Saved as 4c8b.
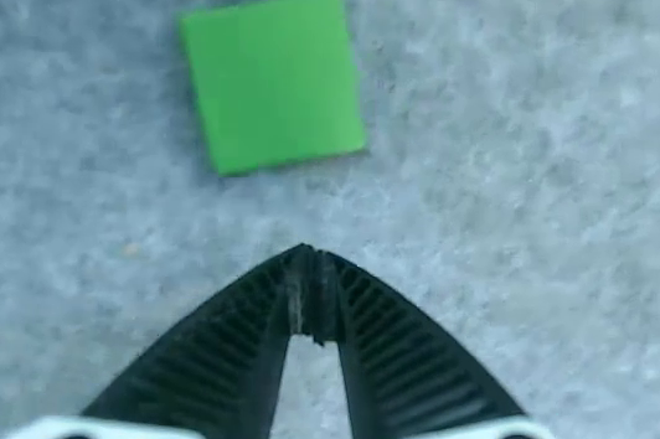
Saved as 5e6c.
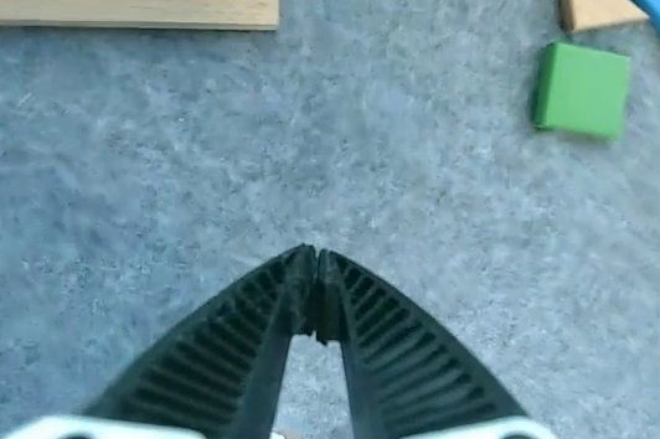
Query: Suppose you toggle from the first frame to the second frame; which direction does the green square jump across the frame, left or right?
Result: Right
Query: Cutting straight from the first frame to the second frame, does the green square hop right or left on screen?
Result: Right
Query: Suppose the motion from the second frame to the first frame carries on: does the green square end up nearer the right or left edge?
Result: Left
